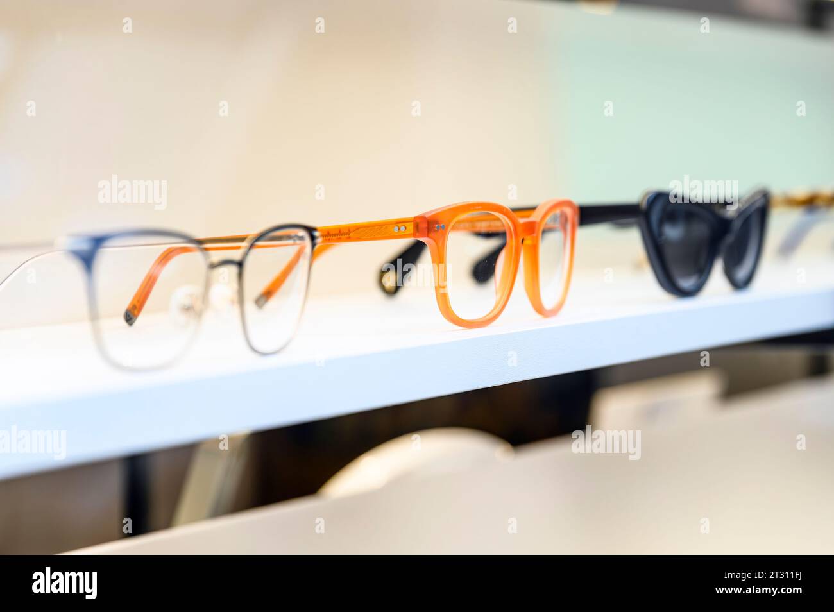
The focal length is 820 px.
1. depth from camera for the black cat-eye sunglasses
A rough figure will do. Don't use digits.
fifteen inches
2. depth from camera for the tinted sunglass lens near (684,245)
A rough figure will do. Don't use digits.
fifteen inches
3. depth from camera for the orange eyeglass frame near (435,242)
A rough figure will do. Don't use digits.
thirteen inches
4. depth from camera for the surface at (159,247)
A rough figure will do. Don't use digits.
twelve inches
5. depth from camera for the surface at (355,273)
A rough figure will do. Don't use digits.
seventeen inches
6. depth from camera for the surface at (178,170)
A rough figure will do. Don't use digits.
fifteen inches
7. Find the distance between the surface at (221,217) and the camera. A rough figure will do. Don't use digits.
sixteen inches
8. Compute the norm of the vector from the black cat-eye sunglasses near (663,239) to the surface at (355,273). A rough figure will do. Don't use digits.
six inches
